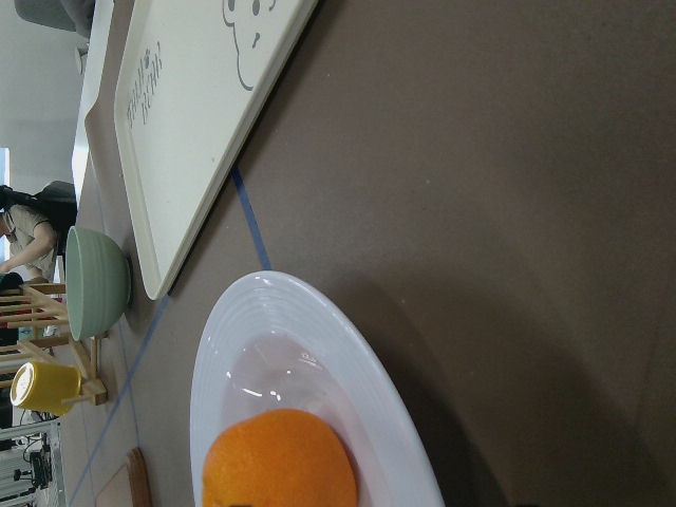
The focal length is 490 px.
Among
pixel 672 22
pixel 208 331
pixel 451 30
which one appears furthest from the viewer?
pixel 208 331

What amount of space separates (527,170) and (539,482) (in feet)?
0.319

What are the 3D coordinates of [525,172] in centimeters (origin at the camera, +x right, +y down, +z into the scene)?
(5.9, -2.5, 15.3)

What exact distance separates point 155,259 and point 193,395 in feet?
0.690

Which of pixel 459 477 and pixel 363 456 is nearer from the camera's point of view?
pixel 459 477

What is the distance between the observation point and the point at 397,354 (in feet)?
0.664

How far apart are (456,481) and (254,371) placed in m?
0.124

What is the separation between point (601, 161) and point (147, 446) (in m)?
0.548

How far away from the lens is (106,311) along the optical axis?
1.774 feet

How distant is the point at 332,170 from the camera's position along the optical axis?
0.237m

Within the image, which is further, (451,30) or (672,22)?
(451,30)

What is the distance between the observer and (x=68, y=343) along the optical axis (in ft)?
3.114

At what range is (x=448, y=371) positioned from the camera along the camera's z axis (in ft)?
0.593

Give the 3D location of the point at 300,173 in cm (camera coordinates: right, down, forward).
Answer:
(-2.0, -4.2, 26.2)

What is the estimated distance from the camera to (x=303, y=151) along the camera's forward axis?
258mm

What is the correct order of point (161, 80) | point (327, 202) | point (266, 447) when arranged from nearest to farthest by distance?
point (266, 447) → point (327, 202) → point (161, 80)

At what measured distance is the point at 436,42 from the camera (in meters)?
0.181

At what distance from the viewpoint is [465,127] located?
0.564 ft

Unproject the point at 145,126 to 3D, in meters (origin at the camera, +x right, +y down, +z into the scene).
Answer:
(-0.197, -0.128, 0.497)

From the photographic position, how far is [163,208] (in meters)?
0.454

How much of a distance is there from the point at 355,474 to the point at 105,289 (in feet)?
1.360

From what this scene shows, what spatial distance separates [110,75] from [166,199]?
301mm
